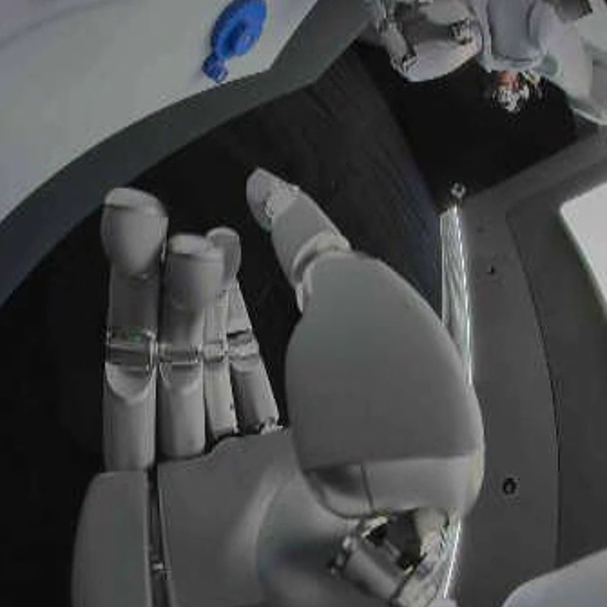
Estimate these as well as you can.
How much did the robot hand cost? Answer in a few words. Can't tell from the photo.
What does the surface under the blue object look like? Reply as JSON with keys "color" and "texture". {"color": "light grey", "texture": "smooth"}
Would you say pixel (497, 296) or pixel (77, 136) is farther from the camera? pixel (497, 296)
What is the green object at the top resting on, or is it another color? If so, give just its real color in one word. Blue
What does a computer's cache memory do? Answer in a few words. Stores frequently used data for fast access.
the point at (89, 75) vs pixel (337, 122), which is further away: pixel (337, 122)
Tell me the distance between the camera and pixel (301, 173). approx. 1.13 meters
